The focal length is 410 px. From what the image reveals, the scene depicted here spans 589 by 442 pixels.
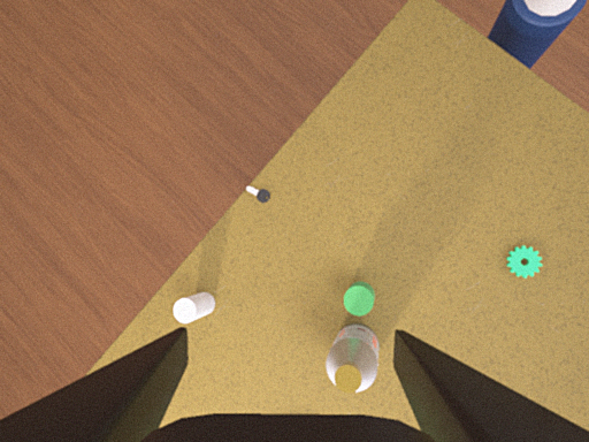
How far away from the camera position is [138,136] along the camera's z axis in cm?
162.6

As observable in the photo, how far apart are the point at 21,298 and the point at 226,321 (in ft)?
4.96

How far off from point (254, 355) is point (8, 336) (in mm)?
1613

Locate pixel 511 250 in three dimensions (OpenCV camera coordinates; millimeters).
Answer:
(288, 39, 549)

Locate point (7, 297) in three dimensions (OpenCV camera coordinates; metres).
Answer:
(-1.207, 0.322, 1.737)

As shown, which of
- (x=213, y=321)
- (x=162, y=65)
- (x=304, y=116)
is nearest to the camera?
(x=213, y=321)

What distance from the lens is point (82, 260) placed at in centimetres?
166.3

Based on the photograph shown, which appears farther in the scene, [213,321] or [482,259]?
[213,321]

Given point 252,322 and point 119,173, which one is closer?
point 252,322

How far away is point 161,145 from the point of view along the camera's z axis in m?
1.60

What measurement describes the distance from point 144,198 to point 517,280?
1.39 metres

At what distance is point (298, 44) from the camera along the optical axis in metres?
1.50

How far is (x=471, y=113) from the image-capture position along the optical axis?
0.57 meters

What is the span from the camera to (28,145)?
173.9 cm

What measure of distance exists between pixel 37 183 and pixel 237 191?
88.5 cm

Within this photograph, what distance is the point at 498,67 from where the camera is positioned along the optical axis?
1.836 feet

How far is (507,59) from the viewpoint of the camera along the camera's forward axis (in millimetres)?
557
